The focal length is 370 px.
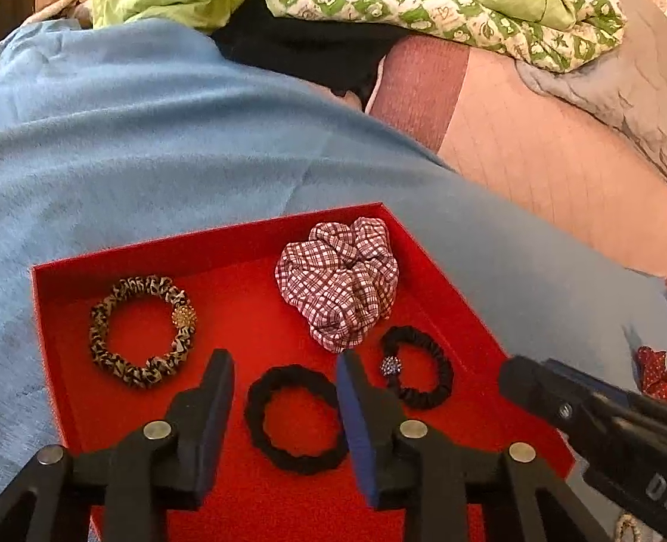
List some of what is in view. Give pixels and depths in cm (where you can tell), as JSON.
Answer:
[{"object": "plain black hair tie", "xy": [294, 418]}, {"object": "plaid scrunchie", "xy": [338, 284], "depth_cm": 19.9}, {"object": "bead", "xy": [418, 366], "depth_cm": 22.5}, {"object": "red tray", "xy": [146, 257], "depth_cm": 17.3}, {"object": "leopard-print scrunchie", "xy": [142, 330], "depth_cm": 16.8}, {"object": "red polka-dot scrunchie", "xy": [656, 371]}]

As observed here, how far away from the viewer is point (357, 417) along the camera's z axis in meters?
0.09

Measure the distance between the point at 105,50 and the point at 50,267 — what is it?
0.36 metres

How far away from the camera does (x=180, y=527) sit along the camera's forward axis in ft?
0.39

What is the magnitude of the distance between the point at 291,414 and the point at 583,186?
1.857 ft

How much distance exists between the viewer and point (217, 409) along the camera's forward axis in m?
0.09

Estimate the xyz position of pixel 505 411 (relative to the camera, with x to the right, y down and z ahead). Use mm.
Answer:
(119, 94, 217)

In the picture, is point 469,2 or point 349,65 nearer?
point 469,2

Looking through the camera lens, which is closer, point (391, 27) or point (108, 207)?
point (108, 207)

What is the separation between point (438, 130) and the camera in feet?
1.53

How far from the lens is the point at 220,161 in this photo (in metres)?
0.27

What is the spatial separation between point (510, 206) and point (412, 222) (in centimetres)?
22.6

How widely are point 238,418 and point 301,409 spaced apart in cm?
3.3

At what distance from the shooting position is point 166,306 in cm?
18.2

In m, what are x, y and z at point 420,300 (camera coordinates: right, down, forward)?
(0.063, 0.021, 0.260)

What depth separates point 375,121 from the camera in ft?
1.39

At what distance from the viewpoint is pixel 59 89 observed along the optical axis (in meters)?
0.25

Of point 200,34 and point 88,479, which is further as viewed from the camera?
point 200,34
